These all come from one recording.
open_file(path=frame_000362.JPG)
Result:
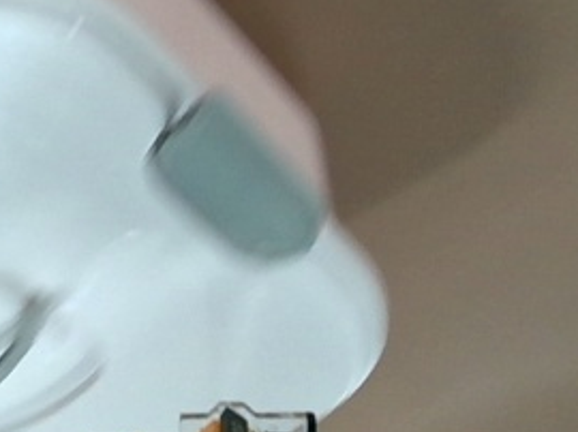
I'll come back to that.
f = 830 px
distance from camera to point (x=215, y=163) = 27.3 cm
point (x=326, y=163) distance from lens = 46.3 cm
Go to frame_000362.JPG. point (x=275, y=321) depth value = 31.9 cm
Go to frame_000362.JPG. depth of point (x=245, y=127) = 27.6 cm
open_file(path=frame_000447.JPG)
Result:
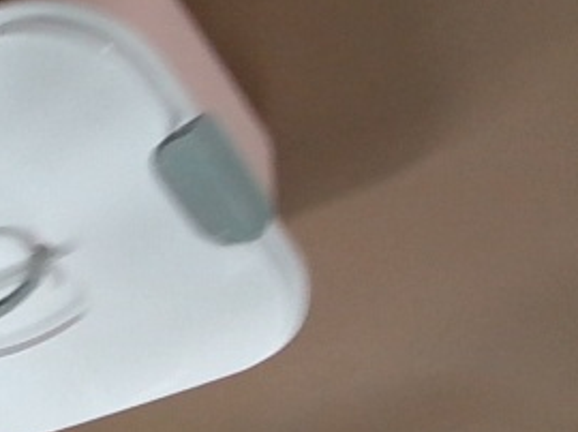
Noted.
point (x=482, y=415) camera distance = 70.6 cm
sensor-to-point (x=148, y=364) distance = 46.1 cm
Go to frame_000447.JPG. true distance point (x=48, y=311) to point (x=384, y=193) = 24.5 cm
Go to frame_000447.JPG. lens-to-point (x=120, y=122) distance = 36.1 cm
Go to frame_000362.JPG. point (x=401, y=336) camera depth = 54.7 cm
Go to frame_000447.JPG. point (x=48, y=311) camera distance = 43.6 cm
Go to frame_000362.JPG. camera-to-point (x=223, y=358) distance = 33.3 cm
